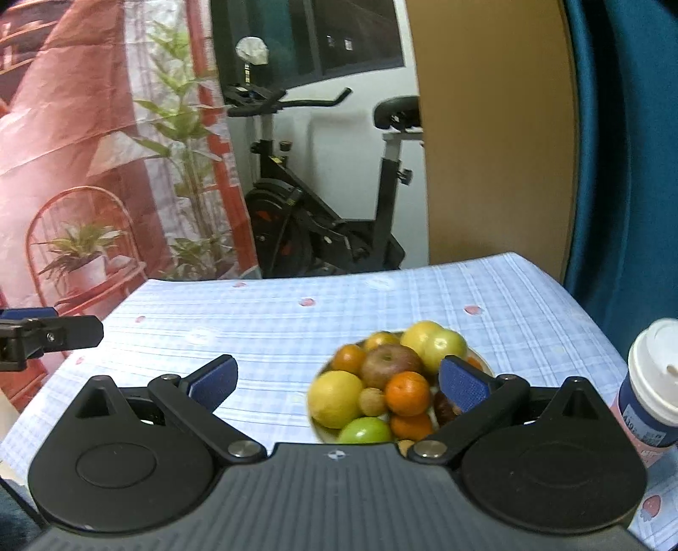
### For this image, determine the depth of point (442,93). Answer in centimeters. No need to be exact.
52

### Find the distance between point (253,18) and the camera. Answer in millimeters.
1291

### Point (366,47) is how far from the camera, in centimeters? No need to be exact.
116

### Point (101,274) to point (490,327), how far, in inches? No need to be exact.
41

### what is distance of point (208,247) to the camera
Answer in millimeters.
1155

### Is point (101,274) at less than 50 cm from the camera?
Nope

